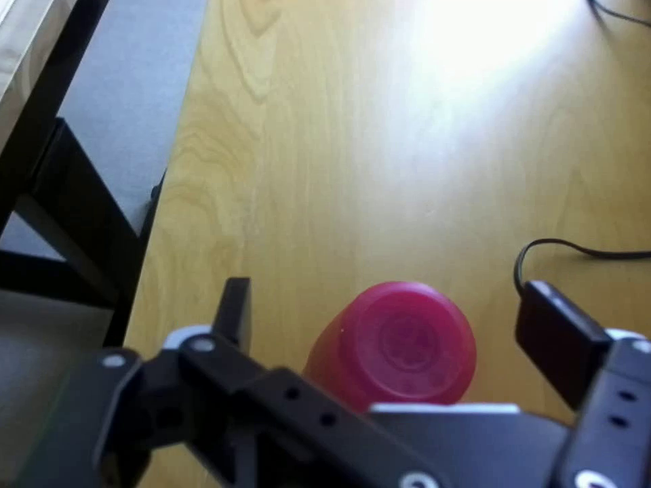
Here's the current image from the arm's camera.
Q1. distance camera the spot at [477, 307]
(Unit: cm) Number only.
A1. 34.2

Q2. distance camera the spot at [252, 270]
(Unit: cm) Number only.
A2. 33.6

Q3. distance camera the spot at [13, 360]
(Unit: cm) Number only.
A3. 102.1

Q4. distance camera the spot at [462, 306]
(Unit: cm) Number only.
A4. 34.1

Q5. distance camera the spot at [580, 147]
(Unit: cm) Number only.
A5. 40.1

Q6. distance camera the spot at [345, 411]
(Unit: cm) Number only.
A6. 8.6

